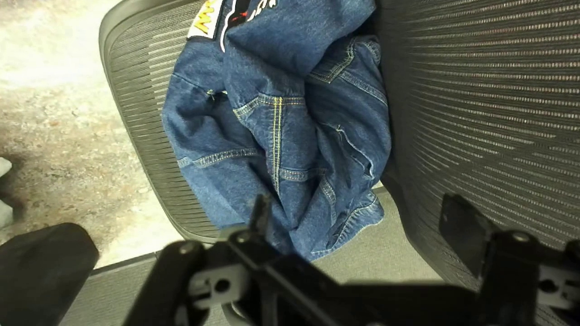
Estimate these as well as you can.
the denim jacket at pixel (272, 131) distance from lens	42.4 centimetres.
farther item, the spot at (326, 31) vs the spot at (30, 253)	The spot at (30, 253).
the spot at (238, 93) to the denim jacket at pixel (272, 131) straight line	7.0 centimetres.
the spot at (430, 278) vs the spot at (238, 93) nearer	The spot at (238, 93).
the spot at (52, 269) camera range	101.9 centimetres.
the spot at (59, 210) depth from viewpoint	118.1 centimetres.
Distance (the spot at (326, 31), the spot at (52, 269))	110.0 centimetres.
